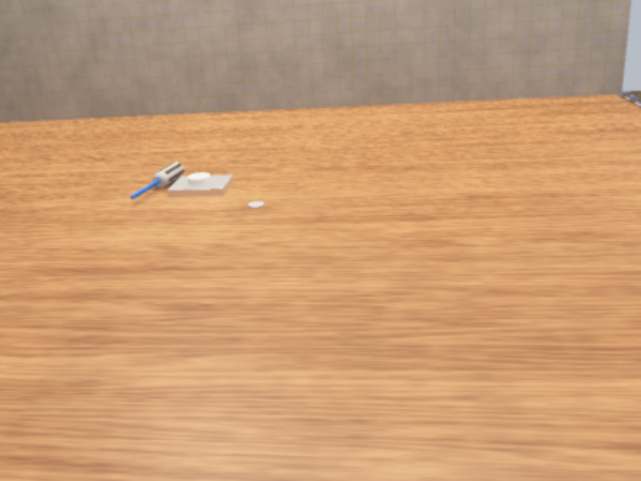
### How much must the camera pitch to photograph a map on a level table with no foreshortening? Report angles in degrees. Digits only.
68

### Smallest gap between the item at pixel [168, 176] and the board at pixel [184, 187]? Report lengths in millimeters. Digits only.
7

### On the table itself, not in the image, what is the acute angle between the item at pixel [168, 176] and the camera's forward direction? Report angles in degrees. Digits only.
17

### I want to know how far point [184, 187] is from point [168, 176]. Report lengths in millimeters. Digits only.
51

